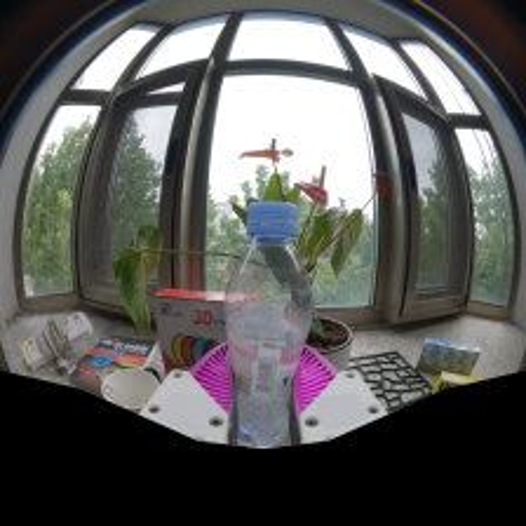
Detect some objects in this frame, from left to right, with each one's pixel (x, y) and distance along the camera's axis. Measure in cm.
- white cup: [127, 388]; 20.0 cm
- red and white box: [191, 322]; 35.8 cm
- potted anthurium plant: [334, 233]; 37.6 cm
- black lattice tray: [395, 383]; 33.9 cm

